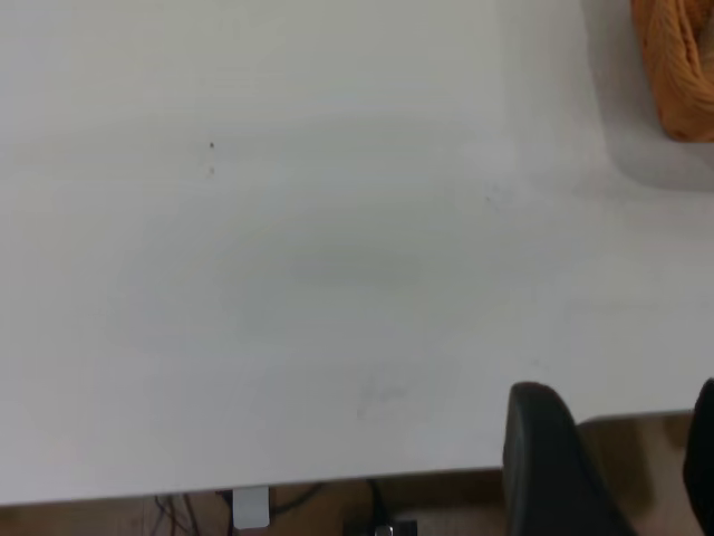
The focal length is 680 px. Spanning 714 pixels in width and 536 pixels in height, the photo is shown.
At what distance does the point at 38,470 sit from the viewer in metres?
0.397

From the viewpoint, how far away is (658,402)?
41.4 cm

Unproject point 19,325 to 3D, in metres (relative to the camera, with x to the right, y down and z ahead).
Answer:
(-0.214, 0.031, 0.428)

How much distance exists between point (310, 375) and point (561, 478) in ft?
1.090

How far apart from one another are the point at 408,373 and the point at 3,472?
0.793ft

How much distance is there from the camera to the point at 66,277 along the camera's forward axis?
43.9cm

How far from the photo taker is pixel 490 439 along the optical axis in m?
0.406

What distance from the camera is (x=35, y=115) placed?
0.483 metres

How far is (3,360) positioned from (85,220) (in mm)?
101

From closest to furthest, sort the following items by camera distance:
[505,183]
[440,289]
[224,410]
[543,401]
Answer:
[543,401], [224,410], [440,289], [505,183]

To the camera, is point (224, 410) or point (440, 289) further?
point (440, 289)

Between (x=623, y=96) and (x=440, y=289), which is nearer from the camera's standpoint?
(x=440, y=289)

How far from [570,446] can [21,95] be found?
19.61 inches

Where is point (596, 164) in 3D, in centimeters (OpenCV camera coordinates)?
(16.0, -7.7, 47.4)

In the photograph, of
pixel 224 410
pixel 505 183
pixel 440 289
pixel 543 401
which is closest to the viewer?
pixel 543 401

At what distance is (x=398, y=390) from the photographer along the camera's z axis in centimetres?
41.5

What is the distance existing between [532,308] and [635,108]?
17.3 centimetres

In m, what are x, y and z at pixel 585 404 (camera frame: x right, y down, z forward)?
(0.133, 0.078, 0.414)

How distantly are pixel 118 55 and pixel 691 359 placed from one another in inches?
17.38

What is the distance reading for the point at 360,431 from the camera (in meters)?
0.407

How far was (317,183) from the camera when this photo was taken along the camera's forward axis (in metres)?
0.466

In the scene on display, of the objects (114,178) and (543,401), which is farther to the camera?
(114,178)

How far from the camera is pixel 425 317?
1.416 ft
